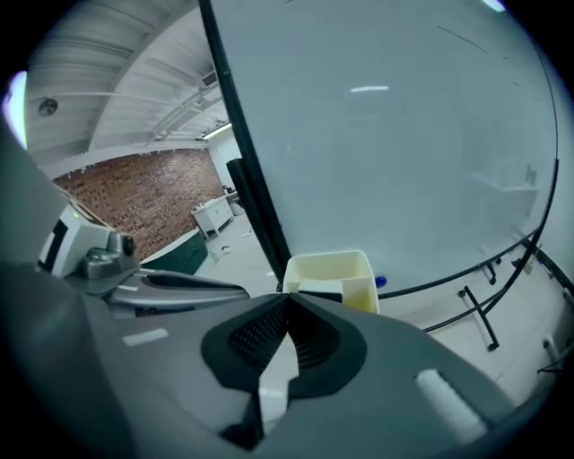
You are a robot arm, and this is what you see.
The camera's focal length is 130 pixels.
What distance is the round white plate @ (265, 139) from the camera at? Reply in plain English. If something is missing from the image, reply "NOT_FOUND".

NOT_FOUND

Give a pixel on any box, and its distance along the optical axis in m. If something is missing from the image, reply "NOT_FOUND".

(359, 270), 0.19m

